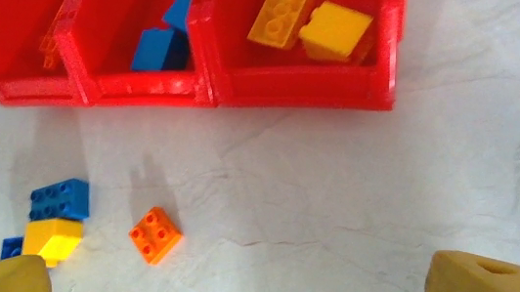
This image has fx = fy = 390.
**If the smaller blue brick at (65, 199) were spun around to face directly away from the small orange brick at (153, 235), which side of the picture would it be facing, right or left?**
Left

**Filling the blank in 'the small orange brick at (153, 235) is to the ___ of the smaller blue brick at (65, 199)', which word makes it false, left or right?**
Left

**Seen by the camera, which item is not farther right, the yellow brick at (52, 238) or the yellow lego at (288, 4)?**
The yellow brick

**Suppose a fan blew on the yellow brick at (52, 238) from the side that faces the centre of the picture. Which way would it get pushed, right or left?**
Left

